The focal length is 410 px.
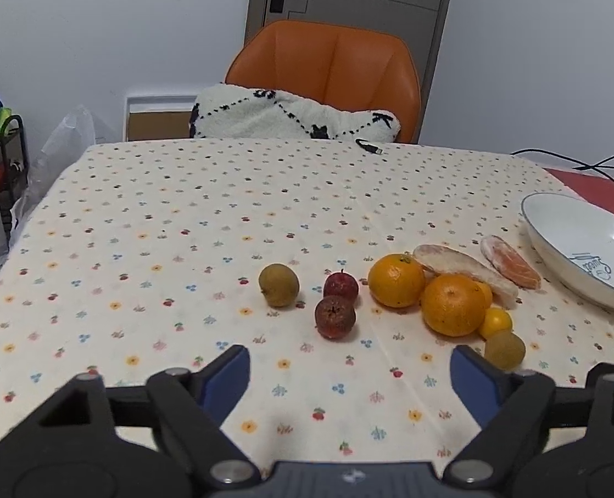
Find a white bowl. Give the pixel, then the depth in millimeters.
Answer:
[603, 250], 373 millimeters

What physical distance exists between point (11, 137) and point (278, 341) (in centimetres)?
172.6

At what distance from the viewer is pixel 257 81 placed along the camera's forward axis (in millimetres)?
914

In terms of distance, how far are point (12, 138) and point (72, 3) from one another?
1.965ft

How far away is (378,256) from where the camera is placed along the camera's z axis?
1.076ft

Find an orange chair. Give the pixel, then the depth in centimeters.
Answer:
(326,70), 95.3 centimeters

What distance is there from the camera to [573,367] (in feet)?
0.770

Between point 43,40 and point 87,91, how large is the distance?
0.320 metres

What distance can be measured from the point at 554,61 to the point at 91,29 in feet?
5.613

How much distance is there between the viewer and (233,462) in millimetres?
64

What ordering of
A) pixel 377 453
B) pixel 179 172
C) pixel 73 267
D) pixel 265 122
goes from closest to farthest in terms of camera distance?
pixel 377 453 < pixel 73 267 < pixel 179 172 < pixel 265 122

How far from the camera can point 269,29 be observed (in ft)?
3.029

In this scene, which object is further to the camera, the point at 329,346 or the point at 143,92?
the point at 143,92

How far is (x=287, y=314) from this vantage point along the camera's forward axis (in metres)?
0.262

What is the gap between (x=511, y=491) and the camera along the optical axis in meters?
0.050

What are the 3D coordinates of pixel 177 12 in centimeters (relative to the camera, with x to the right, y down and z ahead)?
(-54.1, -93.2, 137.3)

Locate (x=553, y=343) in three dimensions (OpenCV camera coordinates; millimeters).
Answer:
(180, 70, 255)

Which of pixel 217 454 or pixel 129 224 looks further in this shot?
pixel 129 224

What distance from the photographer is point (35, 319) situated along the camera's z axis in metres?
0.224
